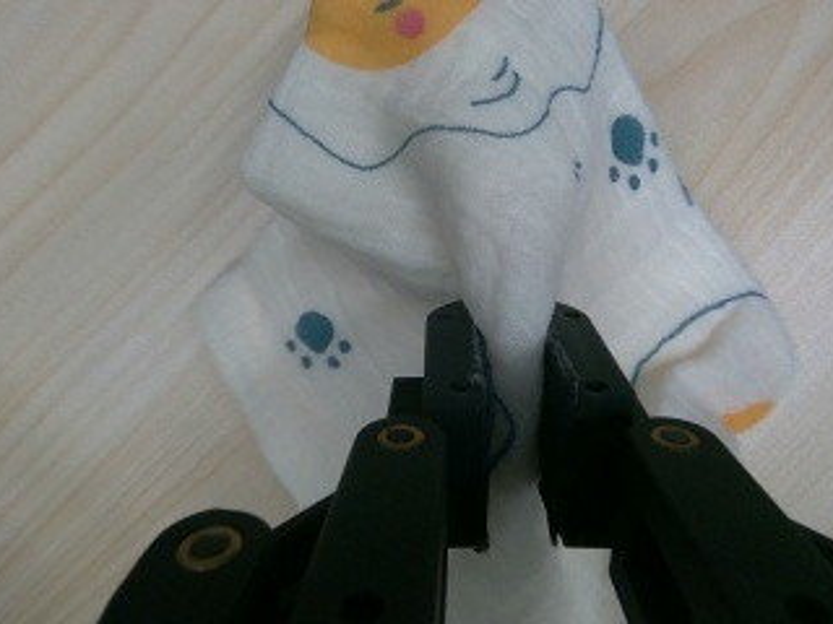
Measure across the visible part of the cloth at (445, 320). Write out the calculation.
Real span ≈ 12.4 cm
Opposite edges: (255, 432), (680, 184)
Span in pixels = √((680 - 255)² + (432 - 184)²) = 492 px
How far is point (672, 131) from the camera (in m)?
0.149
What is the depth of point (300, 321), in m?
0.146
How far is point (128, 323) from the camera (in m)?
0.155
